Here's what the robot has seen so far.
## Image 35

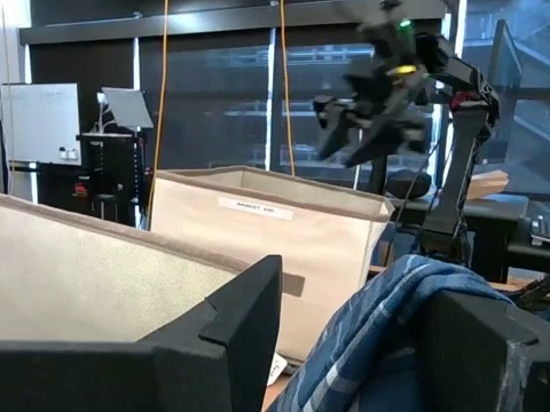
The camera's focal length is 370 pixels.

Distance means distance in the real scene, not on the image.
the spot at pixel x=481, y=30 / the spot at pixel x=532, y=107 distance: 0.68 m
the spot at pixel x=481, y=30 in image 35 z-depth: 2.62 m
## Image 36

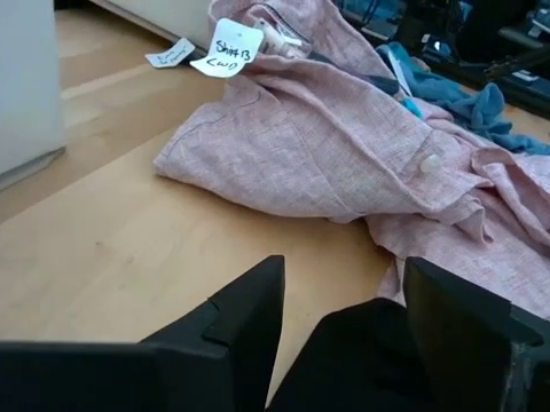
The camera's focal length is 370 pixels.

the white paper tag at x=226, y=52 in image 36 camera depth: 0.26 m
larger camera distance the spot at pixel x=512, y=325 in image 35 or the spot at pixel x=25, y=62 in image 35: The spot at pixel x=25, y=62 in image 35
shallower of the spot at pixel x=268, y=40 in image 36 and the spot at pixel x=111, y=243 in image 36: The spot at pixel x=111, y=243 in image 36
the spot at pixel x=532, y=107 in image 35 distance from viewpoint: 2.60 m
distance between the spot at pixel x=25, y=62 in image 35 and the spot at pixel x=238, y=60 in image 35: 2.19 m
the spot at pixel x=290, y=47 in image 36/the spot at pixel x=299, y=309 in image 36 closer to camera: The spot at pixel x=299, y=309 in image 36
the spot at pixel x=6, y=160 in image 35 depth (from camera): 3.68 m
